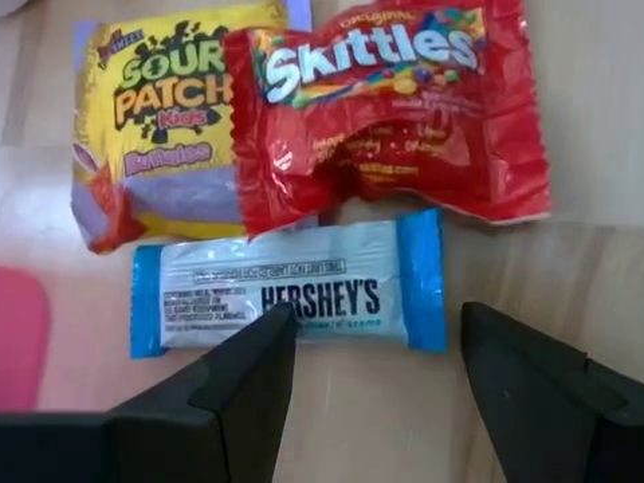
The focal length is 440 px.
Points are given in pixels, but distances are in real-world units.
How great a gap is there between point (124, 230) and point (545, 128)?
11.8 cm

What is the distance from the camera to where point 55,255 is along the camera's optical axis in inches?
6.08

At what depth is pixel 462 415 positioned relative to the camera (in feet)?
0.346

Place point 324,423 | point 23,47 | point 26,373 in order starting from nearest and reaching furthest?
point 324,423, point 26,373, point 23,47

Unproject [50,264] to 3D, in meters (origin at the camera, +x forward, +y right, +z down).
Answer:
(0.155, -0.095, 0.008)

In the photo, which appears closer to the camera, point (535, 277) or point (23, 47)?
point (535, 277)

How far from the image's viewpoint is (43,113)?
0.545 ft

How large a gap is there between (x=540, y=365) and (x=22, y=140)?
188mm

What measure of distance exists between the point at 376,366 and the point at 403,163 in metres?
0.053

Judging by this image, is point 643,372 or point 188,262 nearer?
point 643,372

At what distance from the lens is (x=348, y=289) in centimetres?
10.6

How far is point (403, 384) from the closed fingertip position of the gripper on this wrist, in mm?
18

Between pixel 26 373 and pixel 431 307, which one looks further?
pixel 26 373

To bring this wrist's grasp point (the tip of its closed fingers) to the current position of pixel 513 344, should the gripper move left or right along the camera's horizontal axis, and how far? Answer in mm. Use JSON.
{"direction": "right", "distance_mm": 21}

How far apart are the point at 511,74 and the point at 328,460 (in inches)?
4.35

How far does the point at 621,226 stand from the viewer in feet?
0.327

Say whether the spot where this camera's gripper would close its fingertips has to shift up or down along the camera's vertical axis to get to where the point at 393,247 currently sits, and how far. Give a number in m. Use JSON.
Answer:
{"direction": "up", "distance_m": 0.019}

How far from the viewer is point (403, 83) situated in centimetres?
10.5

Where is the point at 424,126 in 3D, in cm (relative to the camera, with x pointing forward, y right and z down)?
(10.4, 2.5, -2.8)

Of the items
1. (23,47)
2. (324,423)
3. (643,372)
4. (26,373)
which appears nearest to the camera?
(643,372)

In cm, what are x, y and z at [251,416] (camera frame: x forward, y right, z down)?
(7.2, -1.1, 2.9)

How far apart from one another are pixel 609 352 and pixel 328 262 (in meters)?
0.069

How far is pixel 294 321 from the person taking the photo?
103 millimetres

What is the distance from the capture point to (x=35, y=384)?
14.7 cm

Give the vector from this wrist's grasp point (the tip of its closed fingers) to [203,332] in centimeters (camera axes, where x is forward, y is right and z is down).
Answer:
(1.1, -4.7, 0.5)

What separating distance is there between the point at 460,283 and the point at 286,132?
0.058 meters

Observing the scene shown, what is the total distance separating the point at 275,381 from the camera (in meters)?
0.086
